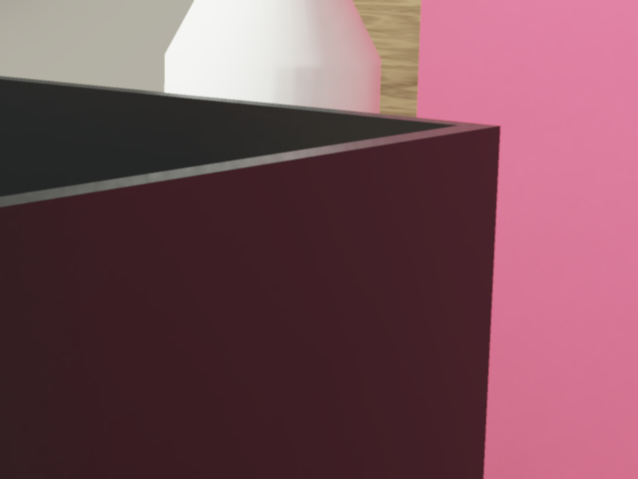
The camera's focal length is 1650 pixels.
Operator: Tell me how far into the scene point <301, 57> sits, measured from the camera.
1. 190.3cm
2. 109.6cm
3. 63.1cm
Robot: 3. 63.1cm
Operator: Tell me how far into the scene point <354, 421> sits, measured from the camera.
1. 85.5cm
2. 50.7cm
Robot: 2. 50.7cm
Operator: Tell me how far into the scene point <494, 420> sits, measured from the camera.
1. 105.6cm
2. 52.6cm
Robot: 1. 105.6cm
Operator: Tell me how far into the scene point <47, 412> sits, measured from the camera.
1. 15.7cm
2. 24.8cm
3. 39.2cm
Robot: 3. 39.2cm
